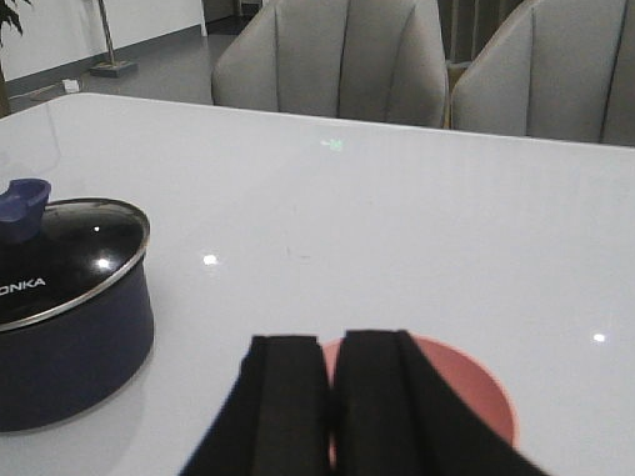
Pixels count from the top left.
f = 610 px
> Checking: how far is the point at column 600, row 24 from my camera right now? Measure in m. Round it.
1.05 m
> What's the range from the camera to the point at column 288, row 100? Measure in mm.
1281 mm
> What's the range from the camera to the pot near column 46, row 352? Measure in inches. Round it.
16 in
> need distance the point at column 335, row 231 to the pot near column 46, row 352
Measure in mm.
326 mm
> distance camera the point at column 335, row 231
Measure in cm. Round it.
65 cm
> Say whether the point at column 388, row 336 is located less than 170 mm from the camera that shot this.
Yes
